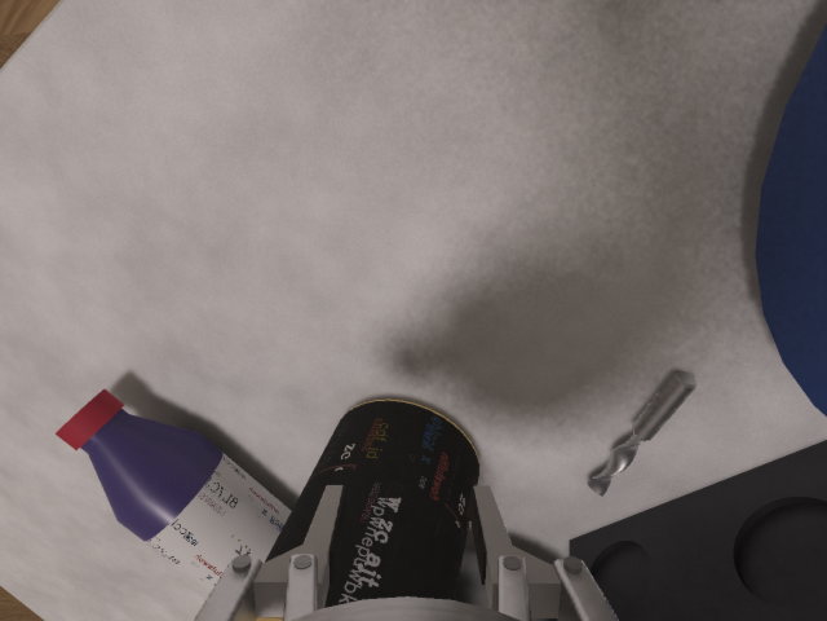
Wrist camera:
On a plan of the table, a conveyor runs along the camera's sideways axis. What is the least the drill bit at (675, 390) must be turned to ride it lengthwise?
73°
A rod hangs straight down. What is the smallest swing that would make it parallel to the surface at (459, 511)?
0°
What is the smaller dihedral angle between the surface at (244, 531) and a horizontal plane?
71°
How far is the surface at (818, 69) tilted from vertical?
84°
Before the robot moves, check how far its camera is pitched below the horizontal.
54°
